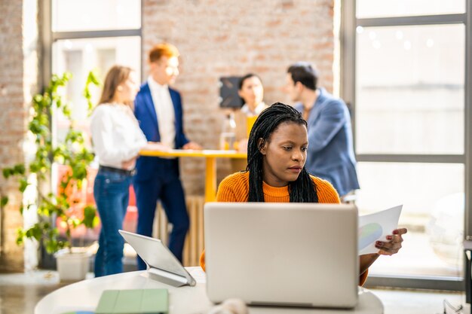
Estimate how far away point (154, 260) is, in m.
1.814
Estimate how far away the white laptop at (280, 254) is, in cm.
141.1
